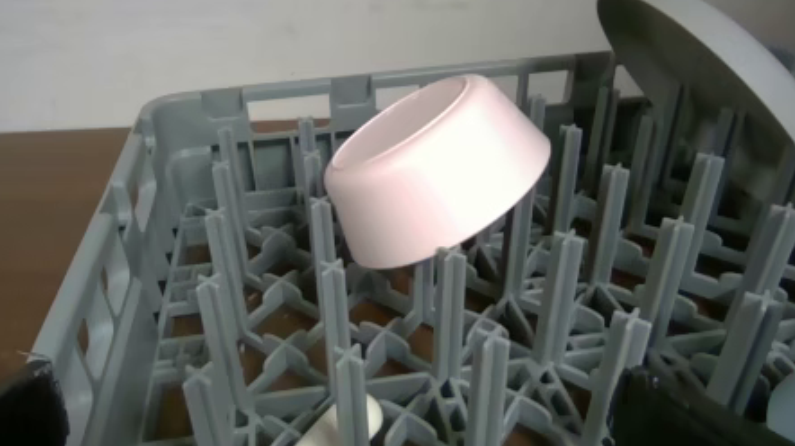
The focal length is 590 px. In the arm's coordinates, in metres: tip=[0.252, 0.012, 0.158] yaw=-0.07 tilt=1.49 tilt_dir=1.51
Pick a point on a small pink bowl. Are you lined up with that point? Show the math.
Small pink bowl: pixel (443, 171)
Going straight down, the gripper lands: below the image
Gap right in the image ≈ 0.043 m
Gap up in the image ≈ 0.164 m
Image right, in the arm's axes = (cos(yaw), sin(yaw)) = (cos(-0.07), sin(-0.07)) = (0.998, -0.070)
Image up, in the arm's axes = (-sin(yaw), cos(yaw)) = (0.070, 0.998)
Move = gap right * image right + gap up * image up = 0.043 * (0.998, -0.070) + 0.164 * (0.070, 0.998) = (0.054, 0.161) m
New position = tip + move = (0.252, 0.012) + (0.054, 0.161) = (0.306, 0.173) m
Length of the move = sqrt(0.054^2 + 0.161^2) = 0.170 m
Lined up (within 0.02 m)? 0.170 >= 0.02, so no
